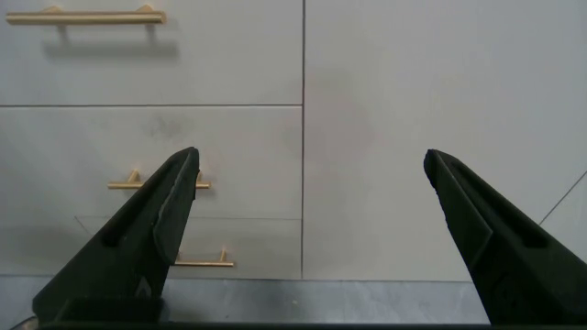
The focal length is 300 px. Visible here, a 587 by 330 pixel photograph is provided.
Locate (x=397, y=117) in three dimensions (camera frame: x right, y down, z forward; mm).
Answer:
(146, -66, 412)

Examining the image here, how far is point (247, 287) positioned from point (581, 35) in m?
0.756

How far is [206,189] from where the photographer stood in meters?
0.485

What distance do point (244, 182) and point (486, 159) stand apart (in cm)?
39.3

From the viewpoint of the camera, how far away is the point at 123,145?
43.8cm

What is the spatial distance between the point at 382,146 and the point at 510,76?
17.7 centimetres

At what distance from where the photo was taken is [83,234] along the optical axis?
61.4 cm

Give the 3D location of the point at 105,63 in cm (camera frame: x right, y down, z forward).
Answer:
(-21.8, -11.9, 34.8)

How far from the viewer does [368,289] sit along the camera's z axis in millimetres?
733

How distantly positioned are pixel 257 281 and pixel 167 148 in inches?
18.41

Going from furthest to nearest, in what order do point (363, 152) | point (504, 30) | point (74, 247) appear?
point (74, 247)
point (363, 152)
point (504, 30)

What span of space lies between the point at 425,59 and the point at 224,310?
0.680 m

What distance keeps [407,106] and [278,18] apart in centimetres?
20.4

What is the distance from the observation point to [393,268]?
0.711 m

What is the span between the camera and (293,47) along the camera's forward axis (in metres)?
0.341

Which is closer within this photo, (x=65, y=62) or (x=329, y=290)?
(x=65, y=62)

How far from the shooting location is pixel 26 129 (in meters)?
0.414

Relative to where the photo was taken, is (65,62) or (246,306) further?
(246,306)

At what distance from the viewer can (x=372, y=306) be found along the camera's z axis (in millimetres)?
706

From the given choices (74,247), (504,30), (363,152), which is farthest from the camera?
(74,247)

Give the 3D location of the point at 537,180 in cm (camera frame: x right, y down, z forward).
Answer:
(42.6, 2.6, 51.2)

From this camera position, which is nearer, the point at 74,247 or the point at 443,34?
the point at 443,34

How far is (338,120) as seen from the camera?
417 millimetres
